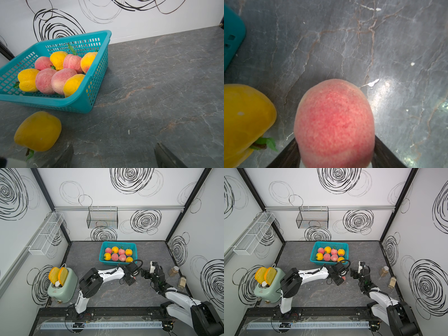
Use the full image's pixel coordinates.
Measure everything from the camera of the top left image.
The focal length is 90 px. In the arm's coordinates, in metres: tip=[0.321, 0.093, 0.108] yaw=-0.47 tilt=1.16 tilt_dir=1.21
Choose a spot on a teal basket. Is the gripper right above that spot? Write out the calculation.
Teal basket: pixel (26, 100)
Where the gripper would land: (131, 151)
Error right in the image: about -0.173 m
Error up in the image: about 0.064 m
Image right, in the arm's axes = (cos(yaw), sin(yaw)) = (cos(-0.47), sin(-0.47)) = (0.892, -0.453)
Image up, in the arm's axes = (-sin(yaw), cos(yaw)) = (0.453, 0.892)
Move = error right * image right + error up * image up = -0.173 * (0.892, -0.453) + 0.064 * (0.453, 0.892) = (-0.125, 0.135) m
Target = tip + move = (0.321, 0.093) + (-0.125, 0.135) = (0.196, 0.228) m
Length of the move = sqrt((-0.125)^2 + 0.135^2) = 0.184 m
Lined up (within 0.02 m)? 0.184 >= 0.02, so no
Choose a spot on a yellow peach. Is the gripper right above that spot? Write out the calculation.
Yellow peach: pixel (38, 130)
Where the gripper would land: (131, 151)
Error right in the image: about -0.164 m
Error up in the image: about 0.025 m
Image right, in the arm's axes = (cos(yaw), sin(yaw)) = (cos(-0.47), sin(-0.47)) = (0.892, -0.453)
Image up, in the arm's axes = (-sin(yaw), cos(yaw)) = (0.453, 0.892)
Move = error right * image right + error up * image up = -0.164 * (0.892, -0.453) + 0.025 * (0.453, 0.892) = (-0.135, 0.097) m
Target = tip + move = (0.321, 0.093) + (-0.135, 0.097) = (0.186, 0.190) m
Length of the move = sqrt((-0.135)^2 + 0.097^2) = 0.166 m
Lined up (within 0.02 m)? 0.166 >= 0.02, so no
